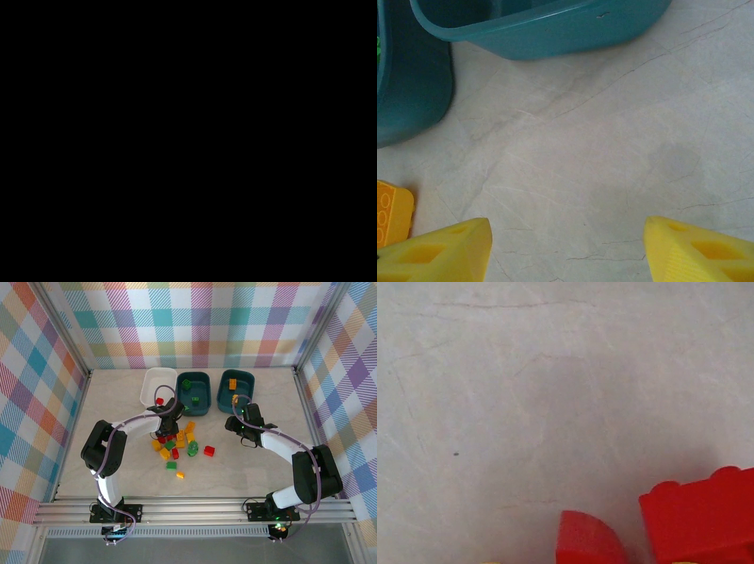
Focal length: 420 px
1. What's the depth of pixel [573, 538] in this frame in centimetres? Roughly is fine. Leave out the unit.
10
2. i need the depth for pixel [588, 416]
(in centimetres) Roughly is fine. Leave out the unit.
12
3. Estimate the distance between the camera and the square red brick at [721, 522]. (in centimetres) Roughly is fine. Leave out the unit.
9
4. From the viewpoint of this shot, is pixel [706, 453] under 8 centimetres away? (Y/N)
N
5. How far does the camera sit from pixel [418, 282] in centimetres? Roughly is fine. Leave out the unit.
12
